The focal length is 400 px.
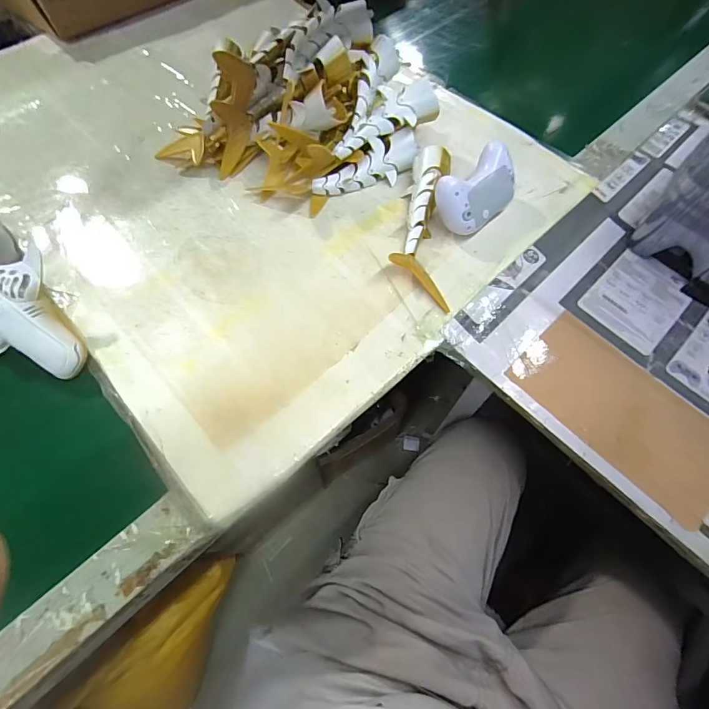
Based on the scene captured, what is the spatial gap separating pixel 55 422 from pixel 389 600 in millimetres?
415

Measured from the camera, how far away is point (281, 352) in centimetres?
41.5

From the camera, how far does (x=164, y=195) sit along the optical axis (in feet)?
1.719

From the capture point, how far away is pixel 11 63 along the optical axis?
2.035 feet

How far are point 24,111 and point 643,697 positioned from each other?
3.517ft

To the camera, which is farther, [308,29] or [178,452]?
[308,29]

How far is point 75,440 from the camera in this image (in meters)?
0.444

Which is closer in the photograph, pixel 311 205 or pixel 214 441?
pixel 214 441

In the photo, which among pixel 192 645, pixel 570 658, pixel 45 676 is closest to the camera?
pixel 45 676

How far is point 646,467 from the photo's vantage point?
38.4 centimetres

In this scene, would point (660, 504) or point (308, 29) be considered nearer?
point (660, 504)

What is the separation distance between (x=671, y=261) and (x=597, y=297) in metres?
0.106

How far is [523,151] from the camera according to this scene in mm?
550

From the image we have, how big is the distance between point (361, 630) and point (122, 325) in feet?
1.361

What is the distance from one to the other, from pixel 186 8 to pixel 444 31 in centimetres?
45.6

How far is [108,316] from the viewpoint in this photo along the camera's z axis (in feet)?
1.434

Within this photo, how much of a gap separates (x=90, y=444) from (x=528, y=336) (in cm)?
49.5

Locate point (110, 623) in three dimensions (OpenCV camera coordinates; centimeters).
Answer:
(-19.4, 21.4, 32.1)

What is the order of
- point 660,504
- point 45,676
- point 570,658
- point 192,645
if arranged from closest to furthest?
point 45,676, point 660,504, point 570,658, point 192,645

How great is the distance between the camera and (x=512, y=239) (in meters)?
0.484

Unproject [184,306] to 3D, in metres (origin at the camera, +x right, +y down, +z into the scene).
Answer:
(-0.187, -0.053, 0.445)

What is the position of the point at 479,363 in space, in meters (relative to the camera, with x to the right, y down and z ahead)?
(0.129, 0.009, 0.419)

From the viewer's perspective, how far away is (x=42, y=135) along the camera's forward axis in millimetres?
558
